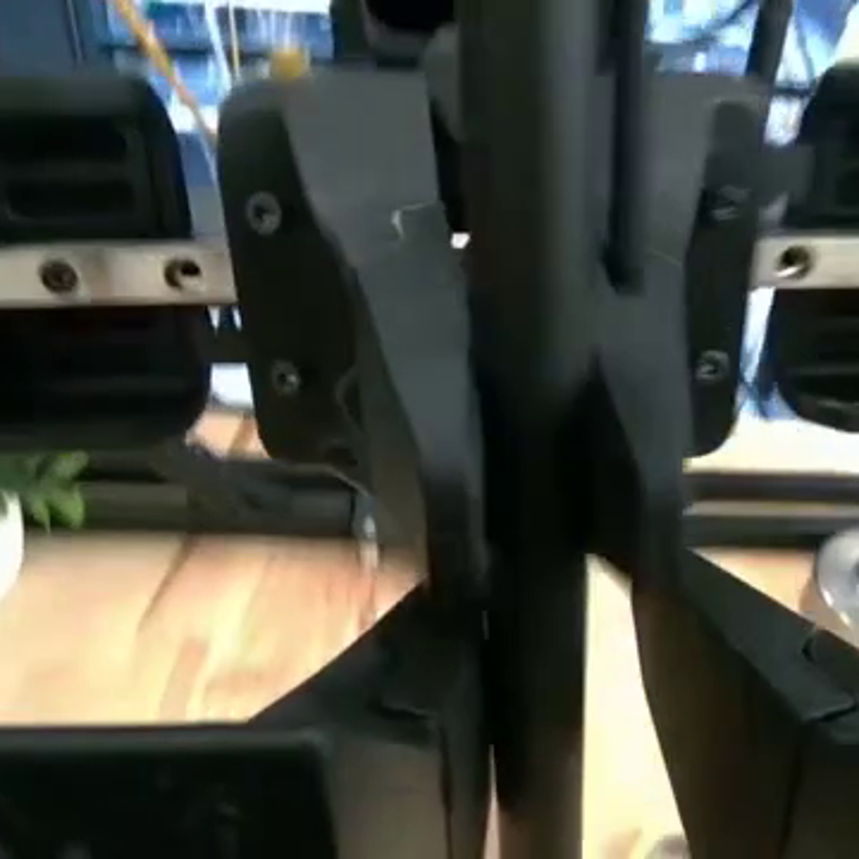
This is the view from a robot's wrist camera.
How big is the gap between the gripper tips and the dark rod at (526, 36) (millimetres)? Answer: 67 mm
